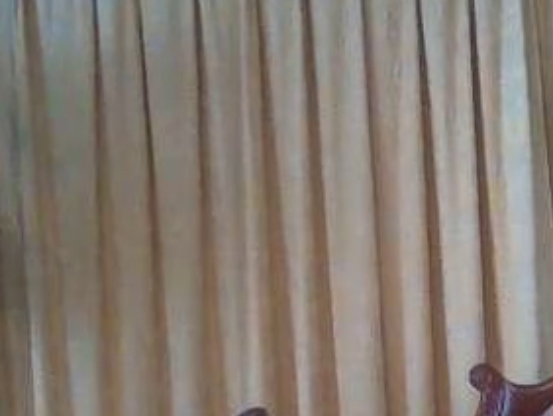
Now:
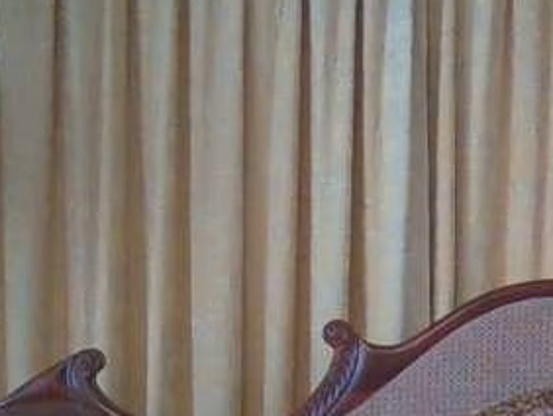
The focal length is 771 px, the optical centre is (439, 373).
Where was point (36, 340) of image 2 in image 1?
[199, 400]
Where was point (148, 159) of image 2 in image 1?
[288, 225]
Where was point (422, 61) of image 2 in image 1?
[538, 104]
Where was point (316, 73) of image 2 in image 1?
[438, 127]
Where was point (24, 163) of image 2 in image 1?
[179, 240]
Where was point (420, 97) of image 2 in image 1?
[539, 138]
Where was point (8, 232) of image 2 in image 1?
[169, 303]
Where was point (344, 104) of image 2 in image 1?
[466, 154]
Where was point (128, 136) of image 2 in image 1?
[269, 205]
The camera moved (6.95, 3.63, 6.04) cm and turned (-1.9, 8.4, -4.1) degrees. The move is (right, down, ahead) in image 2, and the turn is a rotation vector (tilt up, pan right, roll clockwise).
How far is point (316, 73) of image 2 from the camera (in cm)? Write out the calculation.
Match in image 1: (438, 127)
Lens distortion: small
With the camera's turn undone = (438, 127) rotated by (1.9, -8.4, 4.1) degrees = (343, 93)
Disparity in x = 343 - 316 = 27 px
Pixels from centre = 343 - 439 = -96 px
Depth = (focal length · move right - pixels from centre · move ahead) / disparity = (771 · 6.95 - (-96) · 6.04) / 27 = (5358.45 - (-579.84)) / 27 = 5938.29 / 27 = 219.9 cm
